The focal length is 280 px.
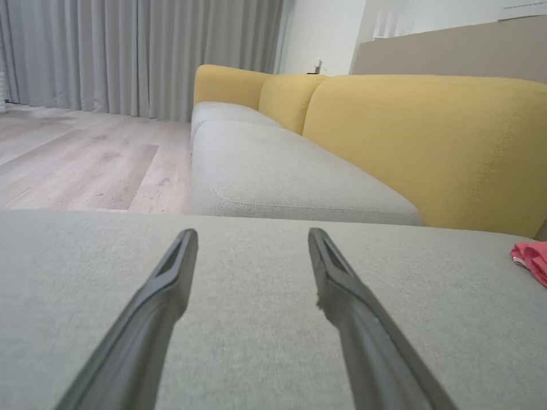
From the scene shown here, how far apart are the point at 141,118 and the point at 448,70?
3.197 m

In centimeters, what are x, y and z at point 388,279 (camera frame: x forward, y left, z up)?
(30.5, -12.4, -8.1)

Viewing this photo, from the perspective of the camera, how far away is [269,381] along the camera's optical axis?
0.576ft

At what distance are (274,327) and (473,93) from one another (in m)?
0.780

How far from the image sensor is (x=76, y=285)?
0.219 metres

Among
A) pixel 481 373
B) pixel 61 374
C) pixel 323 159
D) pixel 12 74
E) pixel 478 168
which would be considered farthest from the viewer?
pixel 12 74

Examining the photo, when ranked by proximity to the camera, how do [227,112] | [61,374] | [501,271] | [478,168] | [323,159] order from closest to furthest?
[61,374] → [501,271] → [478,168] → [323,159] → [227,112]

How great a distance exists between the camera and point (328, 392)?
0.580ft

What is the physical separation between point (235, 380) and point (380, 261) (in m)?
0.231

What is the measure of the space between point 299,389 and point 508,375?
0.173m

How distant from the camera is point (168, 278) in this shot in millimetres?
74

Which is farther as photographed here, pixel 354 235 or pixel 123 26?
pixel 123 26

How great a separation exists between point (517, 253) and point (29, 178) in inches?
68.94

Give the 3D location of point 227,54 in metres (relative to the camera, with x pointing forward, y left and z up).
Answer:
(3.342, 0.559, 1.806)

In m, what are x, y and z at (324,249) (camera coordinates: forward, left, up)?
(0.095, -0.017, -0.015)

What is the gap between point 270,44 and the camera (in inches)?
135.07

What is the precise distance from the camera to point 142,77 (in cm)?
318.1

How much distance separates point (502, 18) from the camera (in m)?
0.937

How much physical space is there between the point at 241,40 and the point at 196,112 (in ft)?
5.999

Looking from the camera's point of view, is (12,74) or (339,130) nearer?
(339,130)

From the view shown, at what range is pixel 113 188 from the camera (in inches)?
50.55

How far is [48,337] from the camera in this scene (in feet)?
0.563

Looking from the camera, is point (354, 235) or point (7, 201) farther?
point (7, 201)
